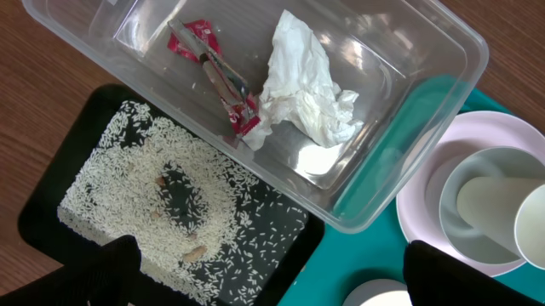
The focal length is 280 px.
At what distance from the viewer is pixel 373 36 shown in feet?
0.971

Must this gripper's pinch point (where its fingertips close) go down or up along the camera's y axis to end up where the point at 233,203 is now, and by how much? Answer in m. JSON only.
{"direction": "down", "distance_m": 0.023}

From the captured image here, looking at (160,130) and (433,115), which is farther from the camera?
(160,130)

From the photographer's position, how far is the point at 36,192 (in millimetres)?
295

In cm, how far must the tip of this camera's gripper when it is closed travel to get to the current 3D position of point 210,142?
13.4

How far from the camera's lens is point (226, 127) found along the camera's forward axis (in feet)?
0.987

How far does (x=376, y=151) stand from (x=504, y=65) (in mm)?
182

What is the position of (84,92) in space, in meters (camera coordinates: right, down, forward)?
(-0.211, -0.069, 0.305)

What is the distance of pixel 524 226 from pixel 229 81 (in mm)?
281

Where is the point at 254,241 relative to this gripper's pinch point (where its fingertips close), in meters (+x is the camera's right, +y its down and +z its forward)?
(-0.022, 0.068, 0.225)

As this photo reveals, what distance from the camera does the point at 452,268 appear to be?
7.3 centimetres

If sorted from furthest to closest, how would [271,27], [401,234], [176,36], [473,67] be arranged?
[401,234] > [271,27] > [176,36] > [473,67]

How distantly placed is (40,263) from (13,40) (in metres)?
0.254

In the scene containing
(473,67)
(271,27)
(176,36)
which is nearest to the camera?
(473,67)

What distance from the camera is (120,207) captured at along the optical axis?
12.36 inches

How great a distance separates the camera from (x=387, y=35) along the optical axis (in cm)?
29.0

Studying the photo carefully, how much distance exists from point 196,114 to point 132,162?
0.310 feet

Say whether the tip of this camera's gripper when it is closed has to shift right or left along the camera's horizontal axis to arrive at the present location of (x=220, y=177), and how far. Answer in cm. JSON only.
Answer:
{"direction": "left", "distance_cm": 5.9}

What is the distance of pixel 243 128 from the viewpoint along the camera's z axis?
27.8 cm

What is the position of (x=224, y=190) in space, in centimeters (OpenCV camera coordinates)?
(-5.6, 4.2, 31.4)

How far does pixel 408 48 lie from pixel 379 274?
0.258m

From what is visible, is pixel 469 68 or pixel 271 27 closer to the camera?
pixel 469 68

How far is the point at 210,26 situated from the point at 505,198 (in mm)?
334

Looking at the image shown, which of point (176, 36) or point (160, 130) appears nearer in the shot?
point (176, 36)

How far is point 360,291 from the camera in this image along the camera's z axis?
301 millimetres

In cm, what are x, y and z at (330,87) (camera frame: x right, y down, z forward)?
(5.5, -6.4, 26.6)

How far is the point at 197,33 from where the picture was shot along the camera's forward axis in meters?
0.281
